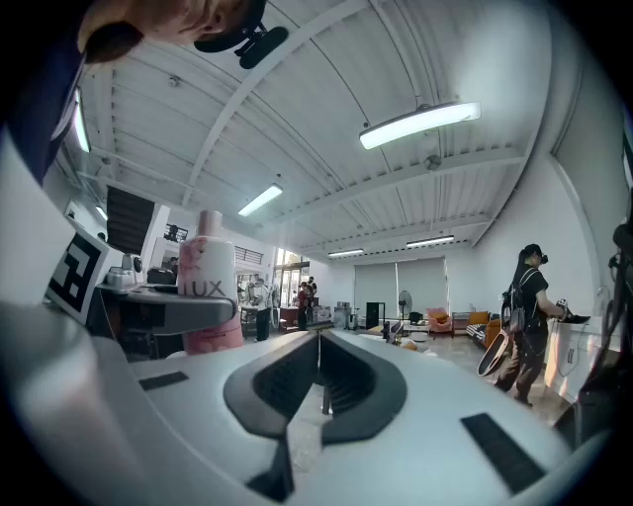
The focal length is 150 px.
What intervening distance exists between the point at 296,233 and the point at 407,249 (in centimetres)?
374.1

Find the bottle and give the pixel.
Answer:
(212, 288)

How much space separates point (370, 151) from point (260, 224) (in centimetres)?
317.2

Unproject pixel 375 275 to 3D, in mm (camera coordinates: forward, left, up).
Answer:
(5284, -2043, -652)

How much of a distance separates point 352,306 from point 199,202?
18.829 feet

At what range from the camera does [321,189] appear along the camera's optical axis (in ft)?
8.004

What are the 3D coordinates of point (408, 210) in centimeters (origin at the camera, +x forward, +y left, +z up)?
(277.0, -185.0, 96.1)

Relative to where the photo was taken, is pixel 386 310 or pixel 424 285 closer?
pixel 424 285

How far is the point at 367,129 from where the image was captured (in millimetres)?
1109

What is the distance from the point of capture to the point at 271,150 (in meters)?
1.705

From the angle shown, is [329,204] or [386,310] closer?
[329,204]

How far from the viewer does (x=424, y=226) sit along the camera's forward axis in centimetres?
314.0

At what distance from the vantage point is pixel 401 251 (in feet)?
15.808

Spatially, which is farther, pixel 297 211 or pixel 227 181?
pixel 297 211

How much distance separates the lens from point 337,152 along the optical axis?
169.9cm

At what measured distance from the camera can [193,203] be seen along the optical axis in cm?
275.4

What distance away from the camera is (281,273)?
598.1 cm

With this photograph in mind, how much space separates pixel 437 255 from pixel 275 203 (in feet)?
15.928
